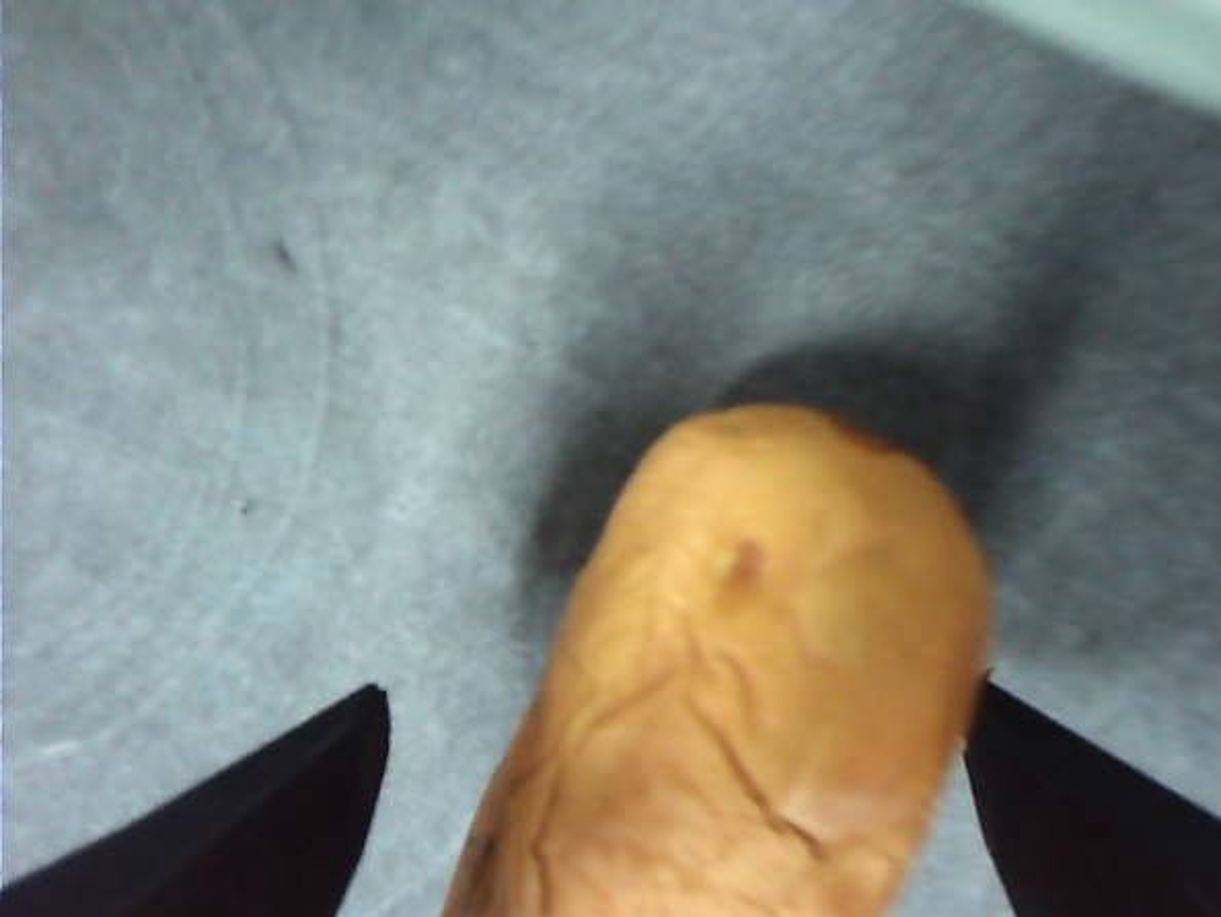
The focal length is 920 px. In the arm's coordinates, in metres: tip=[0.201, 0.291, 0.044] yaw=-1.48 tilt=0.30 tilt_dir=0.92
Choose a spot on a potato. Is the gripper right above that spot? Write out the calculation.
Potato: at (706, 811)
Where the gripper would land: (681, 713)
Offset right in the picture ≈ 0.008 m
Offset up in the picture ≈ 0.002 m
Picture right, in the arm's axes = (cos(yaw), sin(yaw)) = (cos(-1.48), sin(-1.48)) = (0.091, -0.996)
Picture up, in the arm's axes = (-sin(yaw), cos(yaw)) = (0.996, 0.091)
Move = offset right × picture right + offset up × picture up = 0.008 × (0.091, -0.996) + 0.002 × (0.996, 0.091) = (0.003, -0.008) m
New position = tip + move = (0.201, 0.291) + (0.003, -0.008) = (0.204, 0.283) m
Length of the move = √(0.003² + (-0.008)²) = 0.009 m
Lined up (within 0.02 m)? 0.009 < 0.02, so yes
